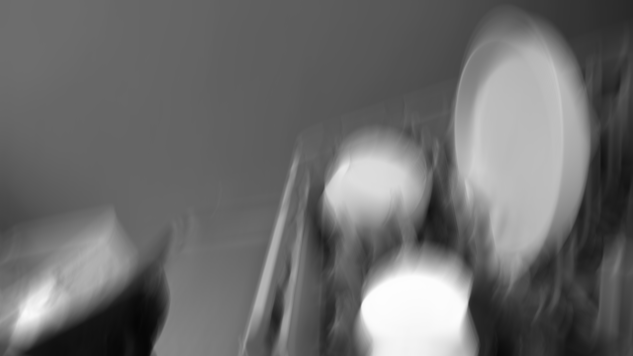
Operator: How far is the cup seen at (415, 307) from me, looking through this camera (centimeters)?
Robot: 17.0 centimeters
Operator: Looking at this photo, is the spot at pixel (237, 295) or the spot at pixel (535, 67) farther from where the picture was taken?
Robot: the spot at pixel (237, 295)
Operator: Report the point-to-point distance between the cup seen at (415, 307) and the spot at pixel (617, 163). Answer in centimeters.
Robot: 28.0 centimeters
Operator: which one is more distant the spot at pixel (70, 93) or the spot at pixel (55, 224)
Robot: the spot at pixel (55, 224)
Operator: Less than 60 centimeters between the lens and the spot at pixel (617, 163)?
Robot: yep
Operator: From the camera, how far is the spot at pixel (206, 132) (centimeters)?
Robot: 64.8 centimeters
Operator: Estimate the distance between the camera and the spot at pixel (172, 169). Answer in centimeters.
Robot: 70.2 centimeters
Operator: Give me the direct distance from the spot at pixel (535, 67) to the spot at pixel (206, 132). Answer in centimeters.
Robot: 56.4 centimeters
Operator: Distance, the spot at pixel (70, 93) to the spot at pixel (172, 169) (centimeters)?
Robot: 24.9 centimeters
